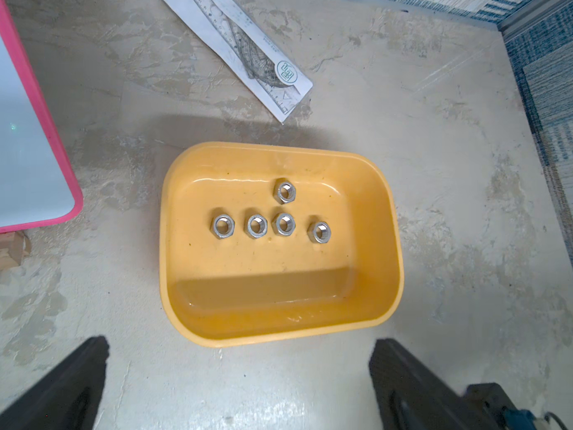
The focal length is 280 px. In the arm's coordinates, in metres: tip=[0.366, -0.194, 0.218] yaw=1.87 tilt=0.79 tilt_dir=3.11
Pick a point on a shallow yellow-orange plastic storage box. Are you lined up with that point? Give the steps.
Shallow yellow-orange plastic storage box: pixel (268, 292)
Spot straight below the gripper: (185, 304)
Error right in the picture: about 0.087 m
Error up in the picture: about 0.009 m
Picture right, in the arm's axes = (cos(yaw), sin(yaw)) = (cos(1.87), sin(1.87)) = (-0.295, 0.956)
Picture up, in the arm's axes = (-sin(yaw), cos(yaw)) = (-0.956, -0.295)
Move = error right * picture right + error up * picture up = 0.087 * (-0.295, 0.956) + 0.009 * (-0.956, -0.295) = (-0.034, 0.081) m
Goal = tip + move = (0.366, -0.194) + (-0.034, 0.081) = (0.332, -0.113) m
Distance to move = sqrt((-0.034)^2 + 0.081^2) = 0.088 m
Lined up (within 0.02 m)? 0.088 >= 0.02, so no
